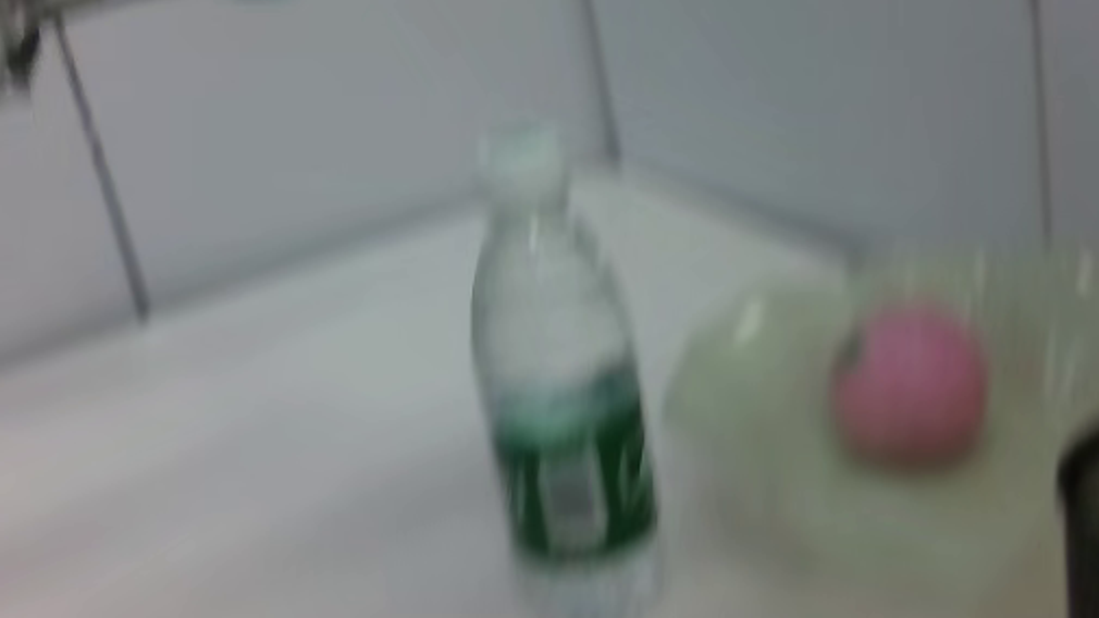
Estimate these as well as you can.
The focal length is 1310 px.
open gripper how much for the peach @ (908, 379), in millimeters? 60mm wide.
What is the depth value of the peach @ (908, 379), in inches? Maybe 21.0in.
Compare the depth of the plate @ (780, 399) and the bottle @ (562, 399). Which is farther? The plate is further away.
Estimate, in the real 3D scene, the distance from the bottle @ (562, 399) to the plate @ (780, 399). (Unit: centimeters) I'd say 15.9cm.
